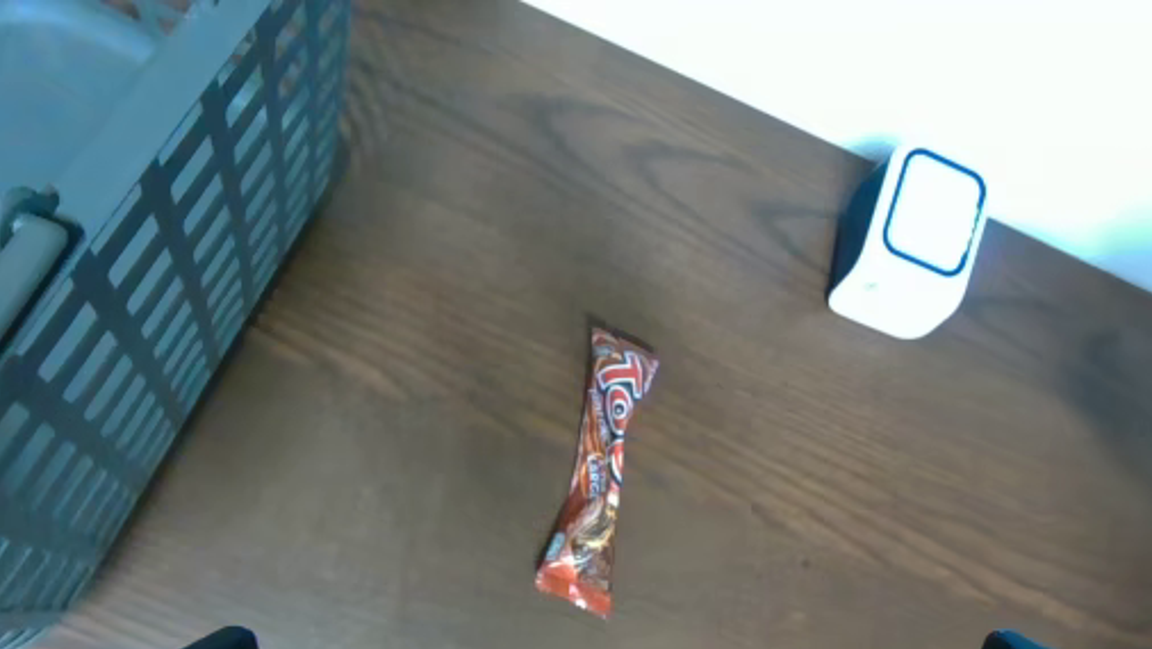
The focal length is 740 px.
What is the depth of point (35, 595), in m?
0.30
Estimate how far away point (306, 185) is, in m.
0.43
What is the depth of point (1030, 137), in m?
0.59
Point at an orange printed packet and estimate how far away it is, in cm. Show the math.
Location: (572, 577)
Endpoints: (571, 600), (631, 342)
Apparent span = √((631 − 571)² + (600 − 342)²) = 265 px
True span ≈ 17.9 cm
Distance = focal length × true span ÷ apparent span = 740 × 17.9 ÷ 265 = 50.0 cm
